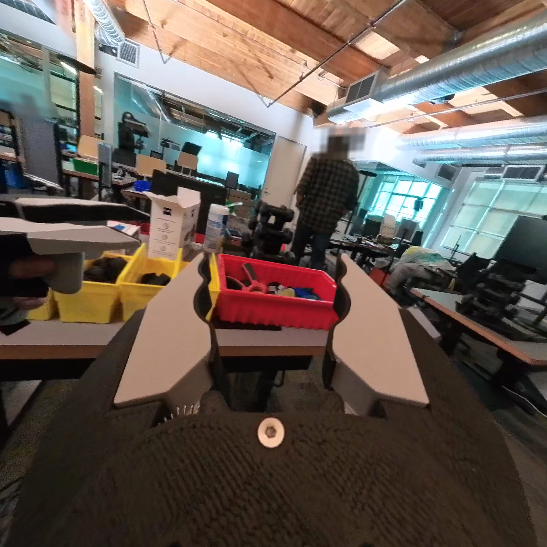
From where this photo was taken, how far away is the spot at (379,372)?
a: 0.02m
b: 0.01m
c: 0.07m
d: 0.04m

c: 0.07m

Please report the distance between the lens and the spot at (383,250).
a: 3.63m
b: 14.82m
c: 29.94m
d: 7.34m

a: 3.63m

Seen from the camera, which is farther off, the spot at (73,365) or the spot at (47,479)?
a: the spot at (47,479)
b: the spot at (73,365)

b: the spot at (73,365)

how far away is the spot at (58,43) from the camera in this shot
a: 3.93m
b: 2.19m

a: 3.93m

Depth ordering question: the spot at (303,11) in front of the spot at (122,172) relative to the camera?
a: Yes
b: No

b: No

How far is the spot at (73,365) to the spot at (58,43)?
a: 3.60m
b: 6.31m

b: 6.31m

